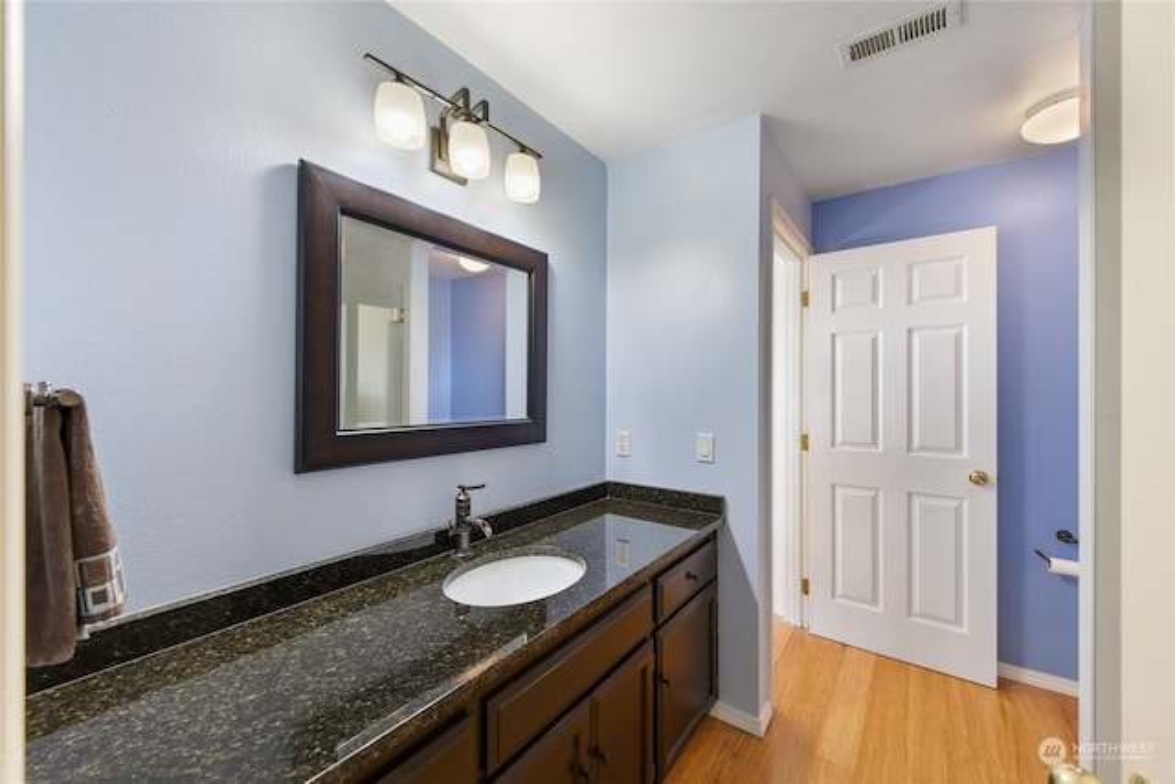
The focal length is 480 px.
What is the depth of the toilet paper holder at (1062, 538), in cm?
205.3
